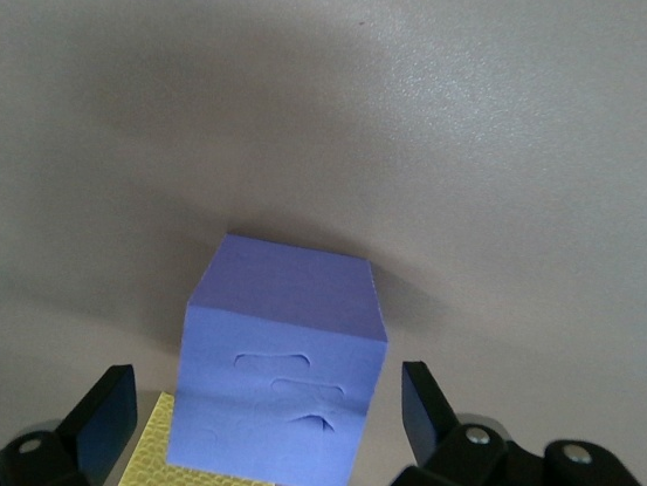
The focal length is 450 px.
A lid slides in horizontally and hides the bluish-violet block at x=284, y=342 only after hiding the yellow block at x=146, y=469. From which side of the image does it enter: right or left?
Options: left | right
left
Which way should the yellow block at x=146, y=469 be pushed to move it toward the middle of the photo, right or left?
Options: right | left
right
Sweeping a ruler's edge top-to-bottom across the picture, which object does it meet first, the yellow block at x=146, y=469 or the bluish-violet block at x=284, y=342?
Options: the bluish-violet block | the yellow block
the bluish-violet block
